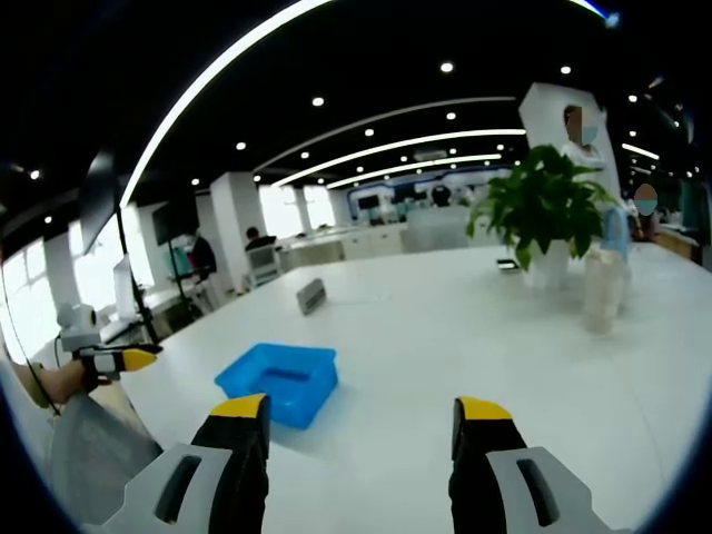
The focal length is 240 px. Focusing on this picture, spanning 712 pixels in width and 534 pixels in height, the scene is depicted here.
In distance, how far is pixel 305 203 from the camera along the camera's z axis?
5.39 meters

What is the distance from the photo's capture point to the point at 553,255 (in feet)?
1.26

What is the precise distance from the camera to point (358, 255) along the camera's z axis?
2.91 metres

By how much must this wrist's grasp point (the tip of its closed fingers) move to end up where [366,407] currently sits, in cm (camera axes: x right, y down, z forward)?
(0.6, 9.8, 15.1)

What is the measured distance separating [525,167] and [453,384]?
0.51 meters

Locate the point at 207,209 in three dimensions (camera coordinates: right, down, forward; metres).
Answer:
(-3.092, -1.533, 3.928)

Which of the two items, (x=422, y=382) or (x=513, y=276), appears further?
(x=513, y=276)

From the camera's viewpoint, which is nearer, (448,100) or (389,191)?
(448,100)

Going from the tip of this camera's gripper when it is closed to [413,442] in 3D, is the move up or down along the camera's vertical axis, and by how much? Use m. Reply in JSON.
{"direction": "down", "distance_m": 0.108}

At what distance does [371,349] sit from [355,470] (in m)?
0.24

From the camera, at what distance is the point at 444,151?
4.51 metres

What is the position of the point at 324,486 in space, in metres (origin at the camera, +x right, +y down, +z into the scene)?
(-0.034, 0.201, 0.169)

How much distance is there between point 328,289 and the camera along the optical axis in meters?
0.83

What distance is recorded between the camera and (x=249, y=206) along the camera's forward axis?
3.83 meters

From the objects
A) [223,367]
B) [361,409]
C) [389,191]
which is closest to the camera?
[361,409]

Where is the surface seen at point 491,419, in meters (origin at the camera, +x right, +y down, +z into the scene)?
(0.053, 0.054, 0.072)

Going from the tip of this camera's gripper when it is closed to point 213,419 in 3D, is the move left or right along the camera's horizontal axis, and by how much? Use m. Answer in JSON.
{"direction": "left", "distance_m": 0.063}

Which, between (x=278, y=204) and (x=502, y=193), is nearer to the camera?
(x=502, y=193)

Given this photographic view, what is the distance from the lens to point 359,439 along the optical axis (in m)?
0.23

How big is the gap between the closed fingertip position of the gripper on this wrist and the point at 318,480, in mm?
154

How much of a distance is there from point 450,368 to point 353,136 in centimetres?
457.0

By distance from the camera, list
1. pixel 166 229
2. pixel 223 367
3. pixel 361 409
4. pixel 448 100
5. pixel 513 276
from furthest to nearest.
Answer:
1. pixel 448 100
2. pixel 166 229
3. pixel 513 276
4. pixel 223 367
5. pixel 361 409

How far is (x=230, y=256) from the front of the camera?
3923 millimetres

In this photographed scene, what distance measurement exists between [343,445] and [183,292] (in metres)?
2.05

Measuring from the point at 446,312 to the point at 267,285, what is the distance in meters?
0.92

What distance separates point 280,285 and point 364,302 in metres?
0.57

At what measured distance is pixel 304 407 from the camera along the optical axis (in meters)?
0.25
